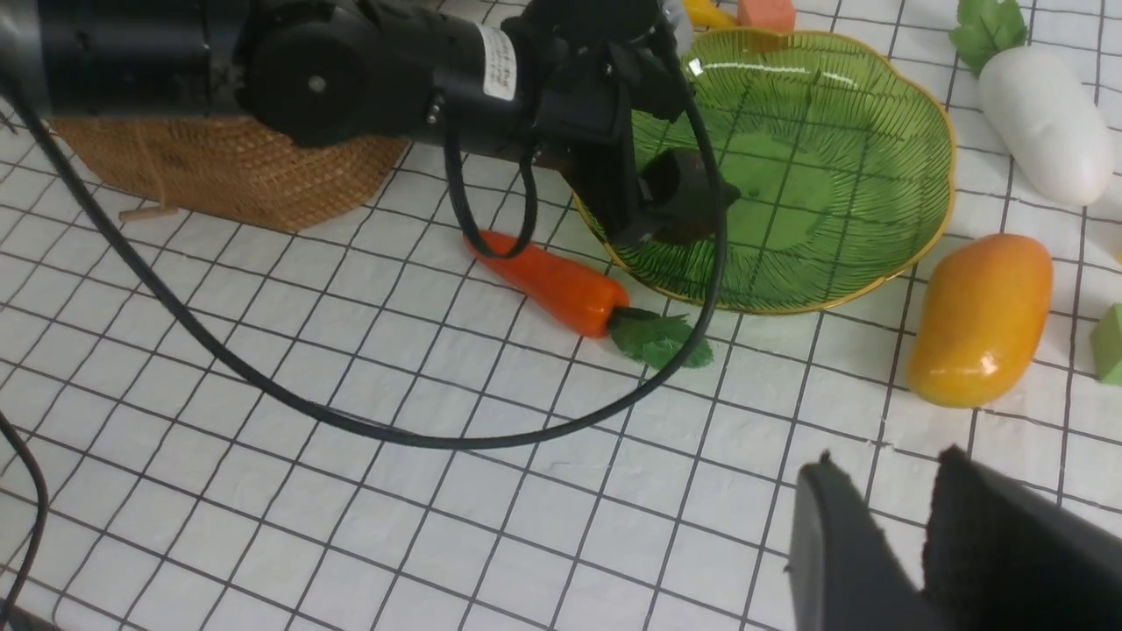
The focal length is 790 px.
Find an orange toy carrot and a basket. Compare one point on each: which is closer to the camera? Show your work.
Orange toy carrot: at (582, 299), depth ≈ 49.8 cm
Basket: at (220, 167), depth ≈ 54.9 cm
Compare the depths: 49.8 < 54.9
Answer: orange toy carrot
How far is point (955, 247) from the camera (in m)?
0.523
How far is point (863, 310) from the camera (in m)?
0.509
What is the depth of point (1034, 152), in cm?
51.7
